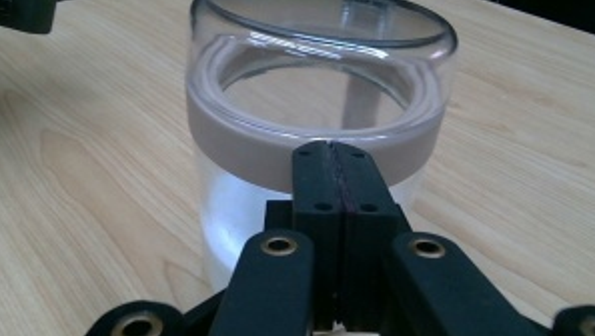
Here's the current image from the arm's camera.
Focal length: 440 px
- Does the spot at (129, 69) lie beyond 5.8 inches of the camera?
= yes
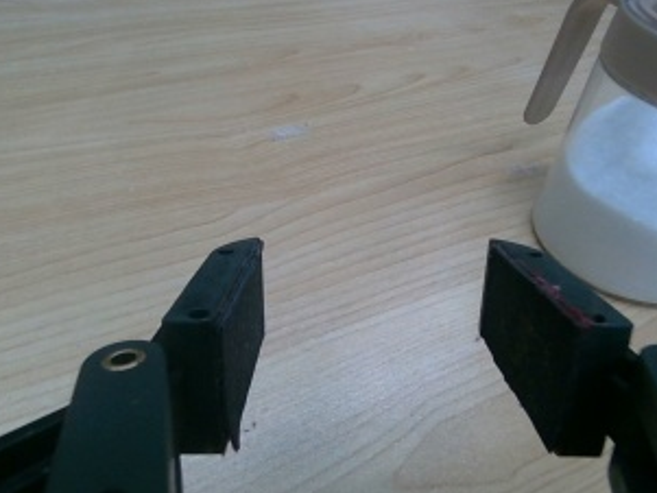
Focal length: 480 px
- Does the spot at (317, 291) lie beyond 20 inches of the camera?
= no
